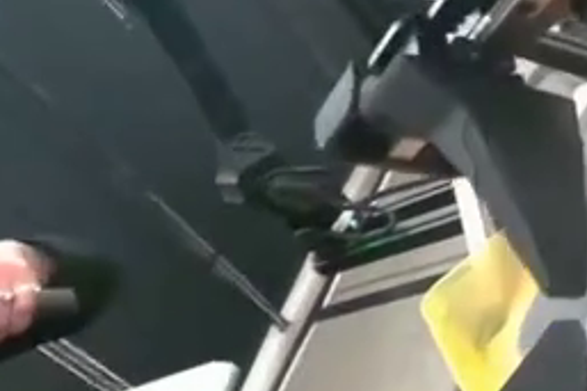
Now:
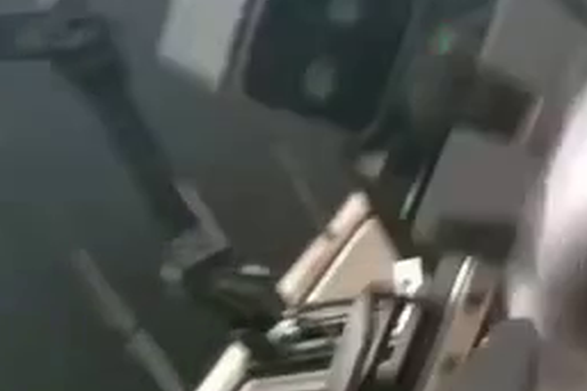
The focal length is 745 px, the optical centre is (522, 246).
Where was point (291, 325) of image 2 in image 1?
[353, 216]
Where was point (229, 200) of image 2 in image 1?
[278, 115]
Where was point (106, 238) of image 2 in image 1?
[170, 170]
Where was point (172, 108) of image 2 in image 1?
[205, 31]
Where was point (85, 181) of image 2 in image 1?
[138, 118]
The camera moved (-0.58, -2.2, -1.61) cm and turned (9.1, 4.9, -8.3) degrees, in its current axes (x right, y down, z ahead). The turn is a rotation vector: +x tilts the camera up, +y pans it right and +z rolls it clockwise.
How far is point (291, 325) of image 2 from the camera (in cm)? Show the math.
In image 1: (353, 216)
Lens distortion: small
Without the rotation = (353, 216) rotated by (-9.1, -4.9, 8.3) degrees = (281, 306)
Disparity in y = 306 - 325 = -19 px
Pixels from centre = 306 - 246 = 60 px
Depth = (focal length · move down - pixels from centre · move ahead) / disparity = (745 · (-2.2) - 60 · (-1.61)) / (-19) = (-1639 - (-96.6)) / (-19) = -1542.4 / (-19) = 81.2 cm
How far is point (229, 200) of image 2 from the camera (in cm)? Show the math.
In image 1: (278, 115)
Lens distortion: small
Without the rotation = (278, 115) rotated by (-9.1, -4.9, 8.3) degrees = (224, 193)
Disparity in y = 193 - 200 = -7 px, too small to triangulate
Estimated depth ≈ 281.1 cm
